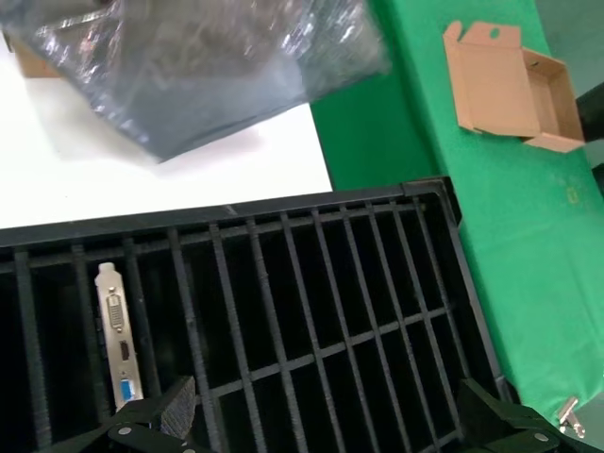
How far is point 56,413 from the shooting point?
302 millimetres

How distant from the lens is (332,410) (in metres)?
0.369

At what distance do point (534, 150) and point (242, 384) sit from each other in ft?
3.026

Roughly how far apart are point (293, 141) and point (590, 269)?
0.829 meters

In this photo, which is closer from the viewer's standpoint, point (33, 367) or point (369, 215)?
point (33, 367)

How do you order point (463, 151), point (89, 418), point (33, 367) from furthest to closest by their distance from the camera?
point (463, 151)
point (89, 418)
point (33, 367)

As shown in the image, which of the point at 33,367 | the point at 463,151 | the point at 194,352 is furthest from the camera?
the point at 463,151

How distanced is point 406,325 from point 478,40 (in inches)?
30.06

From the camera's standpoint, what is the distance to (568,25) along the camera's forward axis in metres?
2.823

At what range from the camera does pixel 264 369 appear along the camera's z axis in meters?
0.349

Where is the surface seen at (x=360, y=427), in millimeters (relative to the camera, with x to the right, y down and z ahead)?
(58, 206, 382)

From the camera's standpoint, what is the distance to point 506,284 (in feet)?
2.500

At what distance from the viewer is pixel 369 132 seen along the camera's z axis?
0.904m

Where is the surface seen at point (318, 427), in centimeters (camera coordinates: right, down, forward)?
(1.5, 20.0, 37.0)

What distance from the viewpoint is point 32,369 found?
27.1 centimetres

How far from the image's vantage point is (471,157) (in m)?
0.798

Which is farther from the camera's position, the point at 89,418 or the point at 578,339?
the point at 578,339

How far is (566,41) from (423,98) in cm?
289.6

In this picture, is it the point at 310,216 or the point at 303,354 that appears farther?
the point at 310,216

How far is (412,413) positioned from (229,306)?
25.0cm

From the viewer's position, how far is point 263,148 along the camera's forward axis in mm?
553

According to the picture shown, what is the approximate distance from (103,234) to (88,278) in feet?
0.134

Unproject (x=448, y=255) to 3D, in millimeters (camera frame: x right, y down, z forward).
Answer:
(184, 33, 469)
